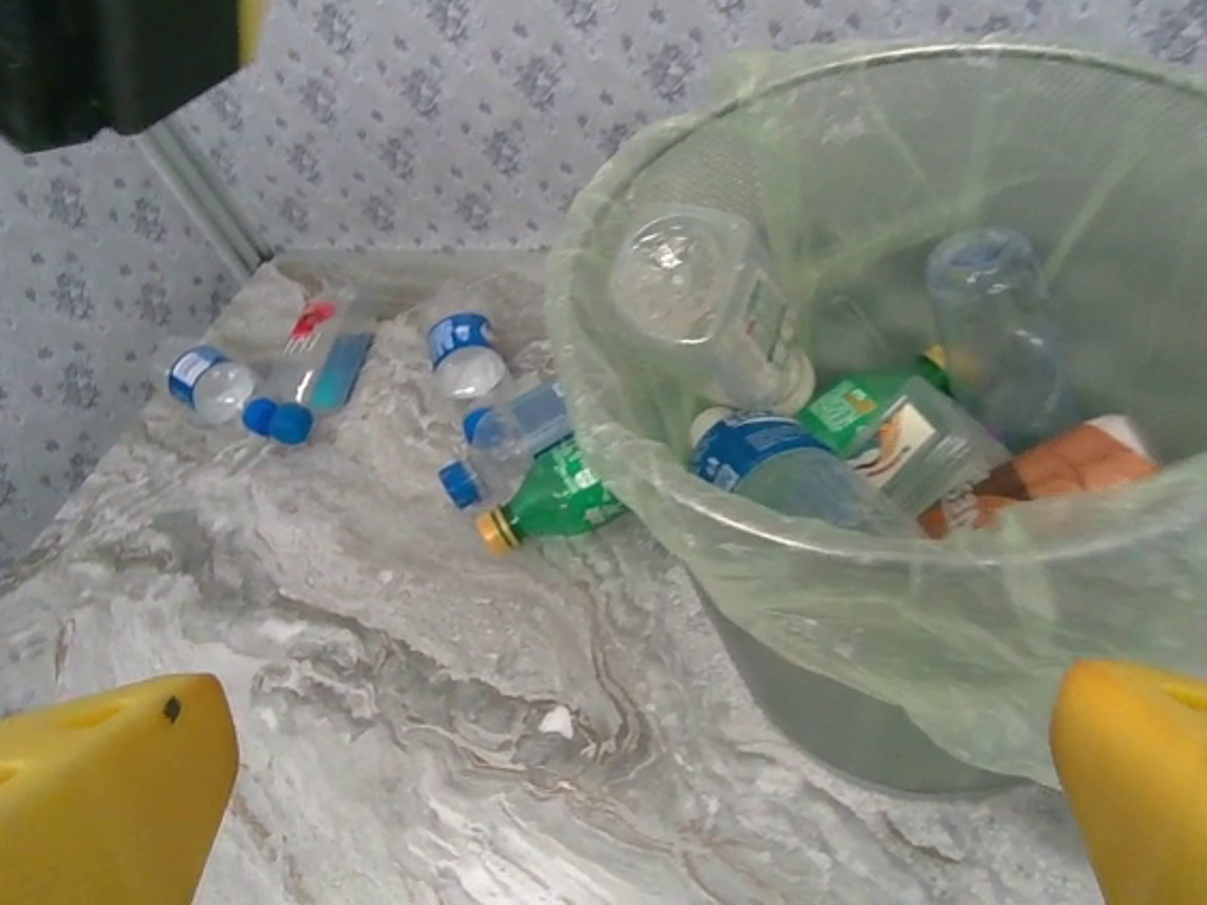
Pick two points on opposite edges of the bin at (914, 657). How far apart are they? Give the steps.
Actual size ≈ 34.5 cm
Edges: (932, 45), (932, 792)
Apparent size = 792 - 45 = 747 px
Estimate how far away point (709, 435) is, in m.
0.389
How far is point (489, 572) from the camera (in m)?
0.581
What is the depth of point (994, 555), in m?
0.201
